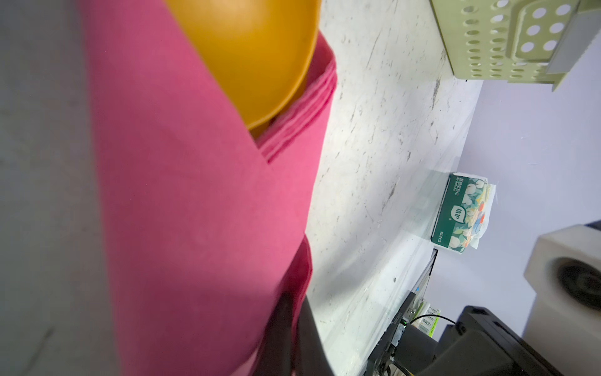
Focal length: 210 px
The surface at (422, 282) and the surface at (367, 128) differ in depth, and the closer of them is the surface at (367, 128).
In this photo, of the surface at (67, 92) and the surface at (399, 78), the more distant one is the surface at (399, 78).
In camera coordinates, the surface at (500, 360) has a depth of 4.4 inches.
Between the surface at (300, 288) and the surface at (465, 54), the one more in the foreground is the surface at (300, 288).
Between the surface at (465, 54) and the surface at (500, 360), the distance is 8.6 inches.
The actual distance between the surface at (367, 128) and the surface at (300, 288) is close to 3.6 inches.
